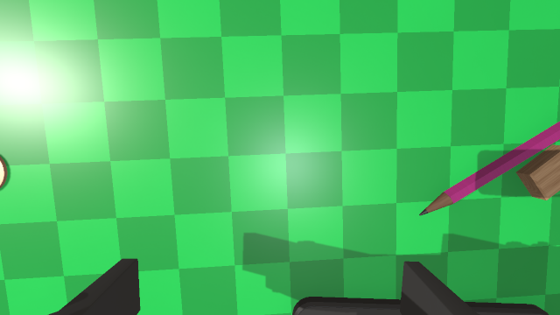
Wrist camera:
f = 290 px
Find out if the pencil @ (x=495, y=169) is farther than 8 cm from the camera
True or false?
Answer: true
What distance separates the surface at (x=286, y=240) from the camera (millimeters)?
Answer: around 163 mm
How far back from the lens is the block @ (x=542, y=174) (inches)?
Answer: around 6.1 in
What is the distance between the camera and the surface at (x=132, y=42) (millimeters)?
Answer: around 147 mm
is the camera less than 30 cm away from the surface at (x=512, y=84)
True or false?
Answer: true
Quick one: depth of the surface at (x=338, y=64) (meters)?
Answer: around 0.154 m
